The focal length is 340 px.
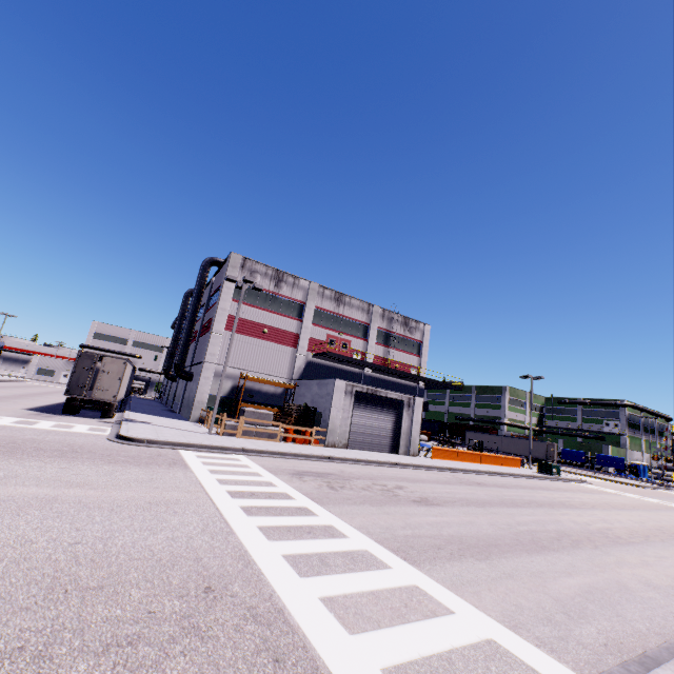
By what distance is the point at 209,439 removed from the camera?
58.3 ft

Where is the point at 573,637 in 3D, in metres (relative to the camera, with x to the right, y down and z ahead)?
(3.34, 4.24, 4.76)

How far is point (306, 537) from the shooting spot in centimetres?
692

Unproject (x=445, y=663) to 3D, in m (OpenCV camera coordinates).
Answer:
(1.23, 3.68, 3.79)

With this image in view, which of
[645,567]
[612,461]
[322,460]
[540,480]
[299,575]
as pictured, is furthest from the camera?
[612,461]

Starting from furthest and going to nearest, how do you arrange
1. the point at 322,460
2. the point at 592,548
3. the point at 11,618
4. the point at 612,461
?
the point at 612,461 → the point at 322,460 → the point at 592,548 → the point at 11,618

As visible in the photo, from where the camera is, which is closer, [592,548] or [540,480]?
[592,548]

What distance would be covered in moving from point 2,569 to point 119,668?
2.52 m

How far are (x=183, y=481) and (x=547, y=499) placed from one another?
58.6 feet

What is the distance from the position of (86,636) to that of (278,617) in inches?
78.5

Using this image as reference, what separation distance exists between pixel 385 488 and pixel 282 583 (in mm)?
9496

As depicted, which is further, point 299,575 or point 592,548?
point 592,548

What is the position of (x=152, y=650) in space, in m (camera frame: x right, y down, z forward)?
(-1.81, 3.07, 3.31)

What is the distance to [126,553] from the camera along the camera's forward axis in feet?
16.8

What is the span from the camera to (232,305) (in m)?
29.8

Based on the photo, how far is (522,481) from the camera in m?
24.6

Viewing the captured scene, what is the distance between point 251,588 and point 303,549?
1.78 m

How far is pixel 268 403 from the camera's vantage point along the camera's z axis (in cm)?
3048

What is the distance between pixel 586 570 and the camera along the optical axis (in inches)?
302

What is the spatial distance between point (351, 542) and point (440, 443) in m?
67.5

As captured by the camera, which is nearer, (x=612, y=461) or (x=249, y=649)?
(x=249, y=649)

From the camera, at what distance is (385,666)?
3605mm

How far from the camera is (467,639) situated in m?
4.31
